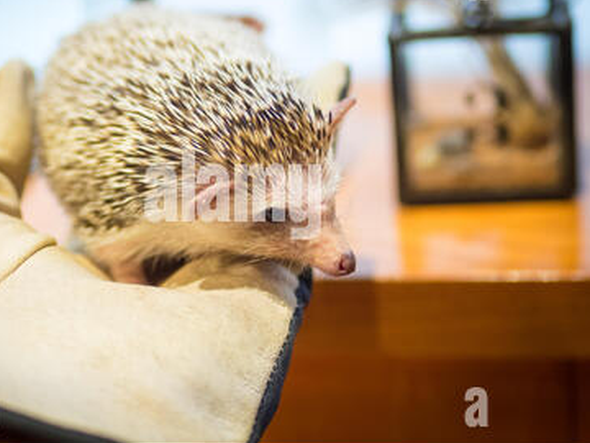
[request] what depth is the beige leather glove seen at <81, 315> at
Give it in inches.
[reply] 15.7
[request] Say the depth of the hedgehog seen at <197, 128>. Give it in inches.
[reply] 17.3
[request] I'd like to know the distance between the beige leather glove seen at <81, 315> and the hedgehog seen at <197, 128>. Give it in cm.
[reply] 9.8
